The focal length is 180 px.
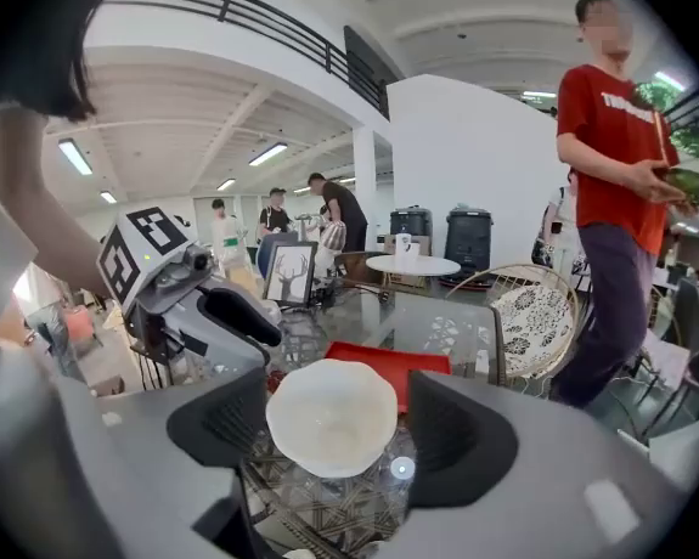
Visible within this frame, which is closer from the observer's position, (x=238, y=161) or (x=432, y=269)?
(x=432, y=269)

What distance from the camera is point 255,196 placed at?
16.599ft

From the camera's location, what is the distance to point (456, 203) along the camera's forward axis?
251.9 centimetres

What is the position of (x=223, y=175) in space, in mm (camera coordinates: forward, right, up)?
(3915, -3335, 2815)

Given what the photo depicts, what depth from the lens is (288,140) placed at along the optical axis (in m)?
2.823

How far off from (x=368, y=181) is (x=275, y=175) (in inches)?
135.33

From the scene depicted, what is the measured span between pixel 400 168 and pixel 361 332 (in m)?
3.351

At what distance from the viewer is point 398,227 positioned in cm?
257.6

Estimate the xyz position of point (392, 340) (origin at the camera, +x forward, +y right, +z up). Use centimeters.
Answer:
(35.9, 8.7, -12.5)

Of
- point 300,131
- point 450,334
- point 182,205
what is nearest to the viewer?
point 450,334

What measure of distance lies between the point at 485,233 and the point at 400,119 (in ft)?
8.145

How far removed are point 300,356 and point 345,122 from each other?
300.7 centimetres

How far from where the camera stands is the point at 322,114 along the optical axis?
224.2 cm

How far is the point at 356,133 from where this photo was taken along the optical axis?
2355 mm

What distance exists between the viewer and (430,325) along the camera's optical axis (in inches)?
15.97

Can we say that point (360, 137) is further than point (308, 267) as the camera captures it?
Yes

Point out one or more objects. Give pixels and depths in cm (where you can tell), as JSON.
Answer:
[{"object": "cup", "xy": [330, 417]}, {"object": "tray", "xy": [390, 363], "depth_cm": 27.9}]

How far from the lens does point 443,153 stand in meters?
2.435
